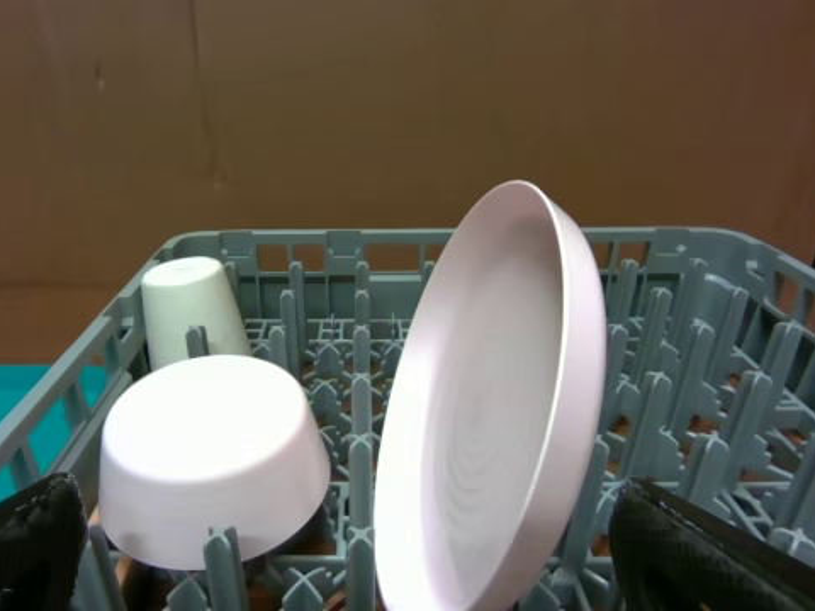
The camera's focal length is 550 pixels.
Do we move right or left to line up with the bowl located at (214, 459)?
left
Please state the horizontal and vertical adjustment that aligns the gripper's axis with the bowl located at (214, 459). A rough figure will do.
left by 6 cm, down by 9 cm
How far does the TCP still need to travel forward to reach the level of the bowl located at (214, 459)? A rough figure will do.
about 11 cm
